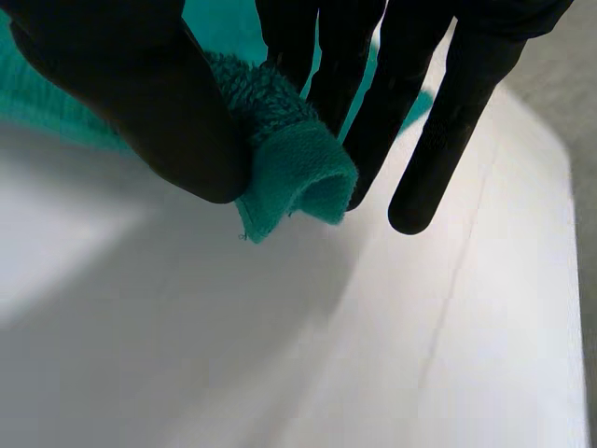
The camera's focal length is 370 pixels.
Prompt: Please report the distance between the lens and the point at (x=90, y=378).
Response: The image puts the point at (x=90, y=378) at a depth of 13.1 centimetres.

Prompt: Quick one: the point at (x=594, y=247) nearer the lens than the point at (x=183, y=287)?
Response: no

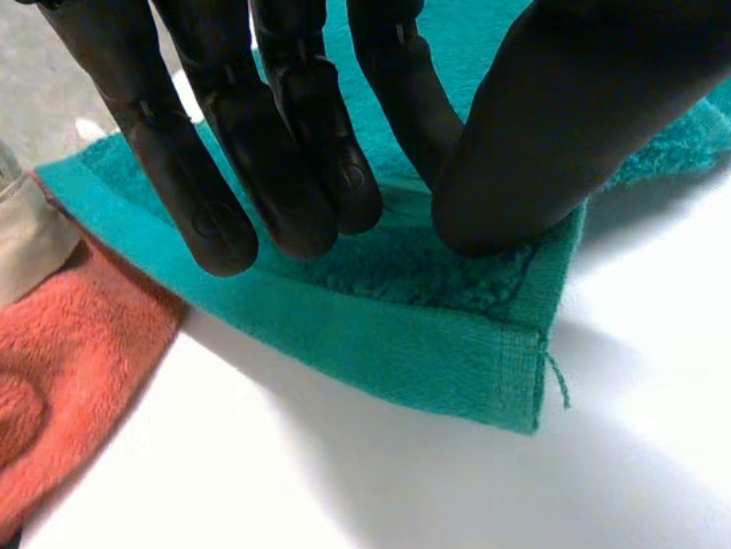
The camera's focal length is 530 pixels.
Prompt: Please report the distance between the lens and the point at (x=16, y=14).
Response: The image puts the point at (x=16, y=14) at a depth of 54.1 centimetres.

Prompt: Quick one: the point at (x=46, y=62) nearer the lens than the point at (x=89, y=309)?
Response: no

